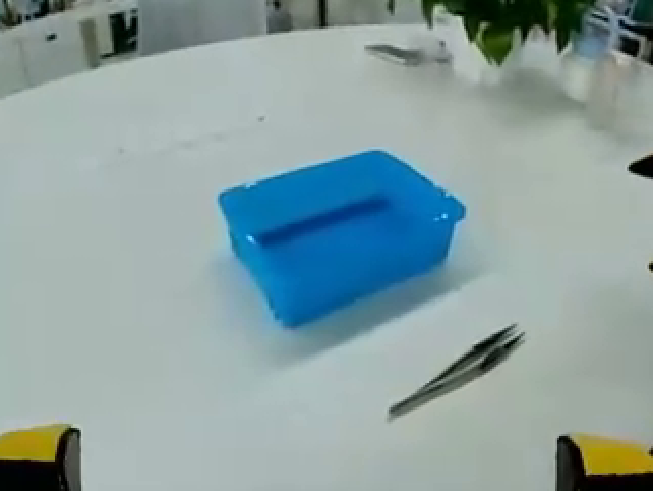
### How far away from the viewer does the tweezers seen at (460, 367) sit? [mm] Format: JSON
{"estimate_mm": 280}

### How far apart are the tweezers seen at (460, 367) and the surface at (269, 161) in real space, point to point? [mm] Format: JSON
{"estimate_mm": 328}

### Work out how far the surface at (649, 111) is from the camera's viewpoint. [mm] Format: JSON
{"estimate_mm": 735}

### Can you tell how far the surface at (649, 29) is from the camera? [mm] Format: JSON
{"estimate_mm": 1296}

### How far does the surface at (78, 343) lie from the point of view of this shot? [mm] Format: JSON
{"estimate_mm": 289}

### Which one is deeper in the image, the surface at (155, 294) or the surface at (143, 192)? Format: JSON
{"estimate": "surface at (143, 192)"}

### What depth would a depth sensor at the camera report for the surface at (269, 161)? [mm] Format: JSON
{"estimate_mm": 500}

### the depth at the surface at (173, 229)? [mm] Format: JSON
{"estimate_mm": 401}

